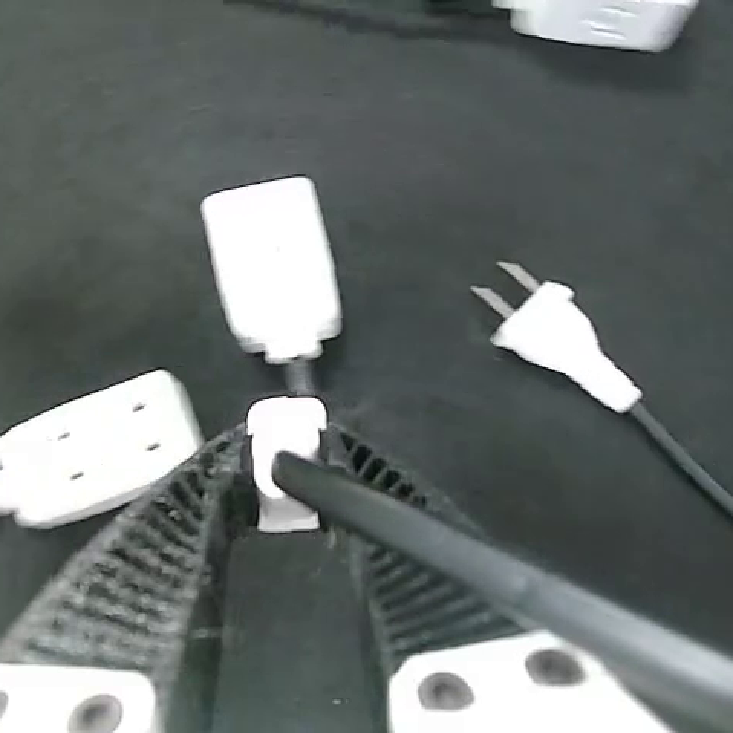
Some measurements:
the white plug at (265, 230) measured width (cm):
3.5
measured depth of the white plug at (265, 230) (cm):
21.3
